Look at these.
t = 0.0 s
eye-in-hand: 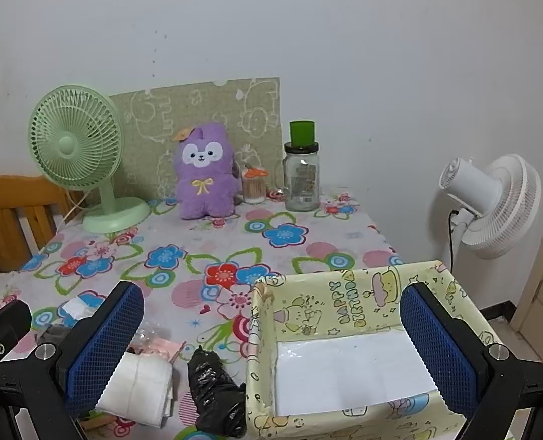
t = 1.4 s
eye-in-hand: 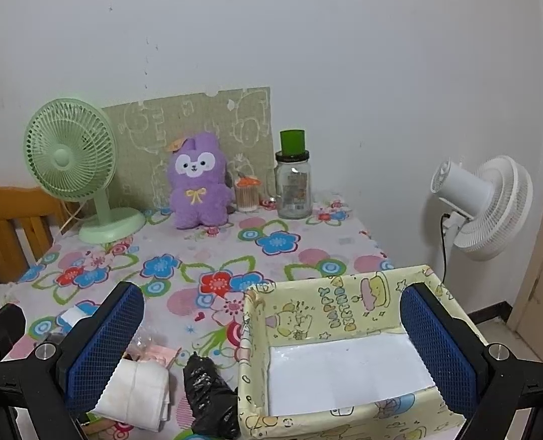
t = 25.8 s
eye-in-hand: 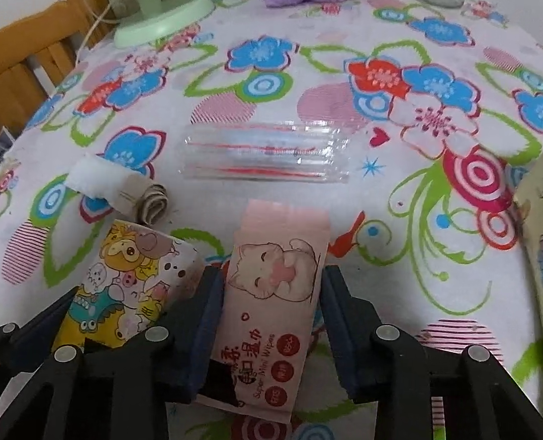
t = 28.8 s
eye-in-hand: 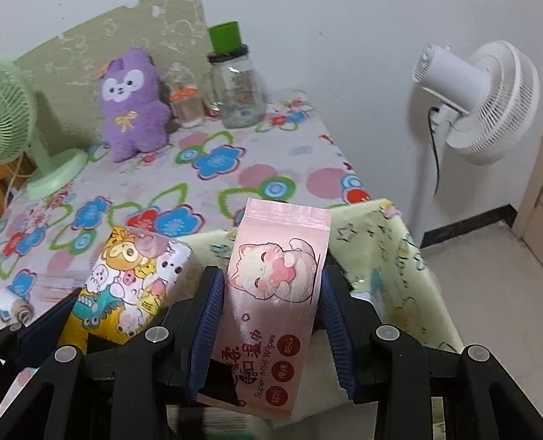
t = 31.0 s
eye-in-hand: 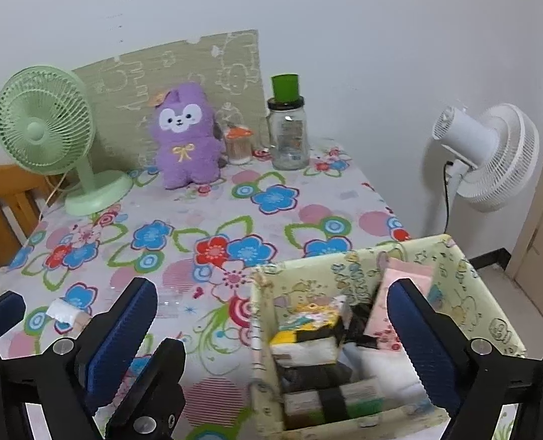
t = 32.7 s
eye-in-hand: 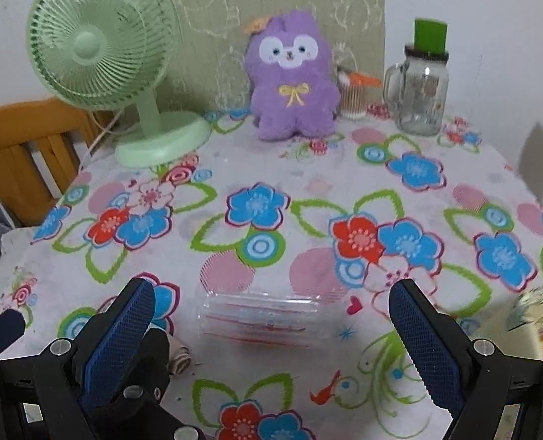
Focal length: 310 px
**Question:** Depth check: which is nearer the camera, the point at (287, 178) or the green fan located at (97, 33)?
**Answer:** the green fan located at (97, 33)

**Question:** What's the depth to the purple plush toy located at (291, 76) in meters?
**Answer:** about 0.423 meters

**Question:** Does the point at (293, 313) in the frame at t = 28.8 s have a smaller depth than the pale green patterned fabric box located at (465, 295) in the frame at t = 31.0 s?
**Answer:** yep

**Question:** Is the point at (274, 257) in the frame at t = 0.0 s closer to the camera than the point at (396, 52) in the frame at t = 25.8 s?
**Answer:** nope

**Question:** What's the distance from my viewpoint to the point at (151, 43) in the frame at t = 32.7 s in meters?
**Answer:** about 0.310 meters

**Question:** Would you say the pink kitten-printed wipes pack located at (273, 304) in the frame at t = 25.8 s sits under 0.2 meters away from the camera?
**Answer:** yep

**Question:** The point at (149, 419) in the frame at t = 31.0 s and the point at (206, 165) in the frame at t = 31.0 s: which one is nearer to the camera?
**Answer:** the point at (149, 419) in the frame at t = 31.0 s

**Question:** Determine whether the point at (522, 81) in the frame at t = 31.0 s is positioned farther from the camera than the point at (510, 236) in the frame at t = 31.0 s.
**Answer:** nope

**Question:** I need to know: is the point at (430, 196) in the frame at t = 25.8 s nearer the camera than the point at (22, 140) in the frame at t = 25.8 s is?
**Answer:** yep

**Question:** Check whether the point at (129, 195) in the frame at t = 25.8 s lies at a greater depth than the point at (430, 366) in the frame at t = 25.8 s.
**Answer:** yep

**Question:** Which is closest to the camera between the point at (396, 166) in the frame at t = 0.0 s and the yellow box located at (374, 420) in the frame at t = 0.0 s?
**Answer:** the yellow box located at (374, 420) in the frame at t = 0.0 s

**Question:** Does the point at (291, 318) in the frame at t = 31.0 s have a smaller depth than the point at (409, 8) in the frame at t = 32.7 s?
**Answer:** yep

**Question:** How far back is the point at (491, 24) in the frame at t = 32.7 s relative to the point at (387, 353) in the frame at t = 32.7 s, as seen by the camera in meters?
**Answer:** about 0.200 meters

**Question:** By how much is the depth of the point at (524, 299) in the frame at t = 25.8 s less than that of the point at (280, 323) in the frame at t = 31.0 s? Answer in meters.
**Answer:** 0.188 meters

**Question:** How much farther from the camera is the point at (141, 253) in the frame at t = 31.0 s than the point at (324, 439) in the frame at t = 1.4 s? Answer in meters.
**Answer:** 0.281 meters

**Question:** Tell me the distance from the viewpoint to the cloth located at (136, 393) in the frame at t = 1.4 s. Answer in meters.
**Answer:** about 0.250 meters

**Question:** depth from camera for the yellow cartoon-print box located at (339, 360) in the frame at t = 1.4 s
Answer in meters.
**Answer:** about 0.310 meters

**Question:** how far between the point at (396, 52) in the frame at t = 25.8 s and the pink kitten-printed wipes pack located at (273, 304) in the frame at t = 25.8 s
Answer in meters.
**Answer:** about 0.268 meters

